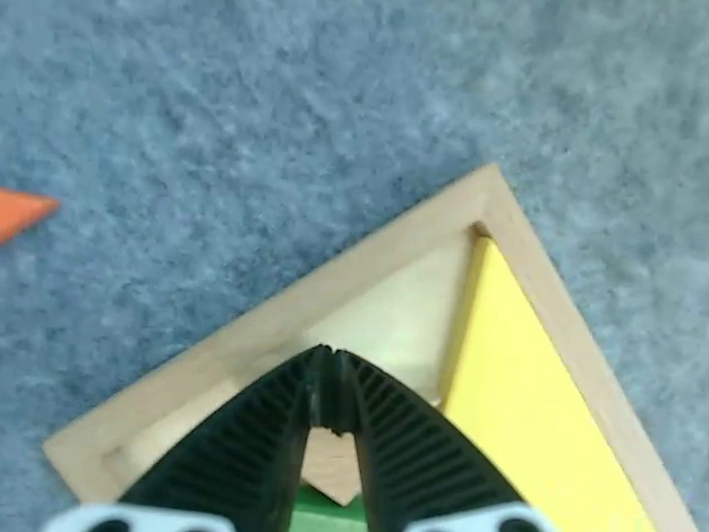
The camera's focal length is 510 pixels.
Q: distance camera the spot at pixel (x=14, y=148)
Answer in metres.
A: approx. 0.114 metres
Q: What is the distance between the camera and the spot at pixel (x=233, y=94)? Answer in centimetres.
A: approx. 11.7 centimetres
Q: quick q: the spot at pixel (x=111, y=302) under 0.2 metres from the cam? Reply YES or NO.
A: YES
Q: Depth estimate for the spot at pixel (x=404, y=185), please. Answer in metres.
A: approx. 0.122 metres
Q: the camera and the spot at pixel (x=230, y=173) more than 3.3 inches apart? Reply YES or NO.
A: YES
